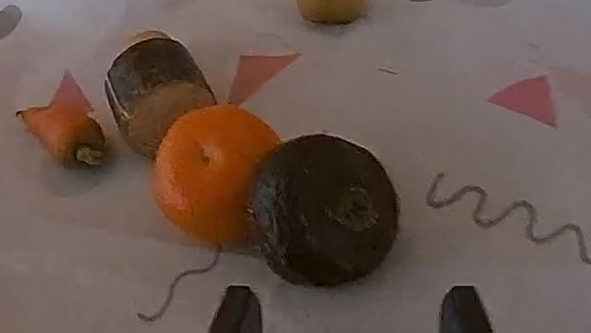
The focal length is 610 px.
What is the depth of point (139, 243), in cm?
18.5
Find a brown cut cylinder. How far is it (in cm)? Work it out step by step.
Position in the image: (155, 80)
Endpoints: (116, 122), (191, 56)
Size in the image = sqrt((191 - 116)^2 + (122 - 56)^2) = 100 px
True size ≈ 3.3 cm
Depth = focal length * true size / size in the image = 610 * 3.3 / 100 = 20.1 cm
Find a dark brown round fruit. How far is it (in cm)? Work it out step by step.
Position in the image: (326, 210)
Endpoints: (324, 134), (324, 285)
Size in the image = 285 - 134 = 151 px
True size ≈ 4.0 cm
Depth = focal length * true size / size in the image = 610 * 4.0 / 151 = 16.2 cm
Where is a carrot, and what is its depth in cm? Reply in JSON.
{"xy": [67, 129], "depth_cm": 19.8}
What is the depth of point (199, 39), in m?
0.25
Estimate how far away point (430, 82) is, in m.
0.22
